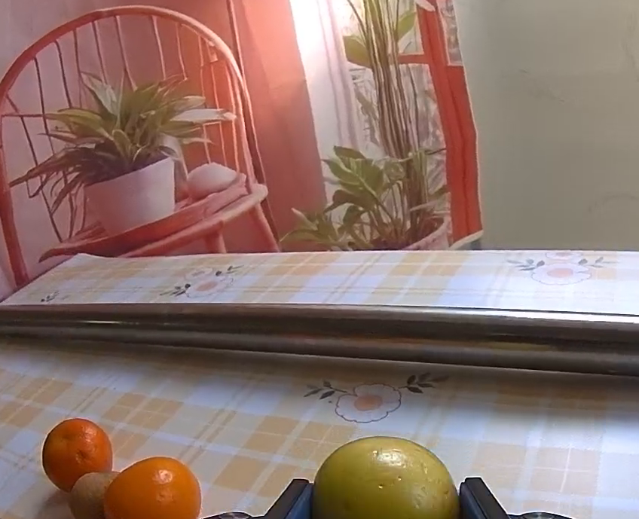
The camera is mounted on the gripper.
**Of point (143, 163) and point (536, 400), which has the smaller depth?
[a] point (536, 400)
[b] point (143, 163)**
a

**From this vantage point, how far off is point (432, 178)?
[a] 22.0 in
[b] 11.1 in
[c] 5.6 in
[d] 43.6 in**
d

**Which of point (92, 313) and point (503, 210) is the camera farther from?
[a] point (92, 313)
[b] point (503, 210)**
b

